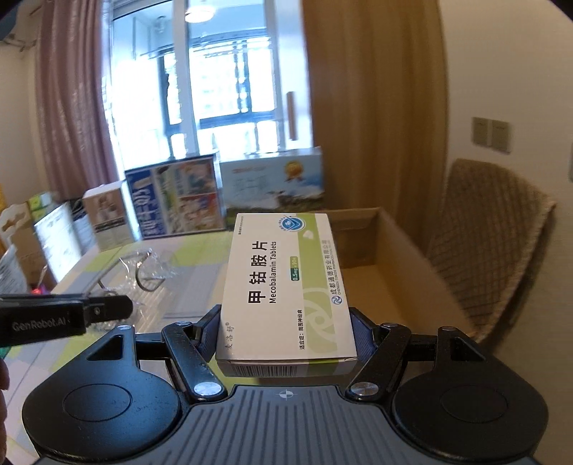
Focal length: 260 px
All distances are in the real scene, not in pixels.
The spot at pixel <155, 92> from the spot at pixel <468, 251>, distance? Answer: 333.8 cm
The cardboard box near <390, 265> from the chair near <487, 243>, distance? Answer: 39.3 cm
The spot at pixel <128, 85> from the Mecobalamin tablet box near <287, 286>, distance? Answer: 299.6 cm
